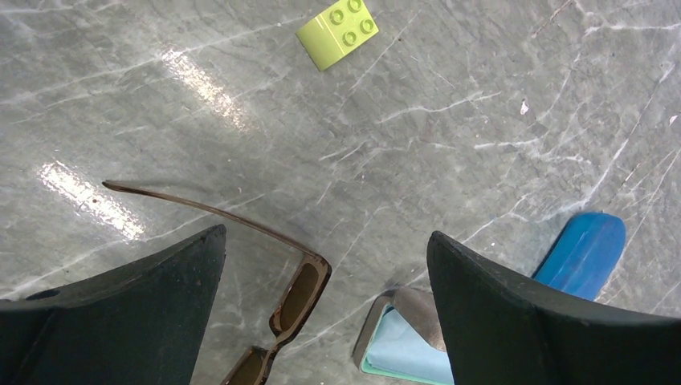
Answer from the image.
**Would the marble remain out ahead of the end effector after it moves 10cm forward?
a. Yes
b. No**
a

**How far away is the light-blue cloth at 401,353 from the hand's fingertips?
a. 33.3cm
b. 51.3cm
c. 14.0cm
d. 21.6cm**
d

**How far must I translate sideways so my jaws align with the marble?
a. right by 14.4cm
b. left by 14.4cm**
a

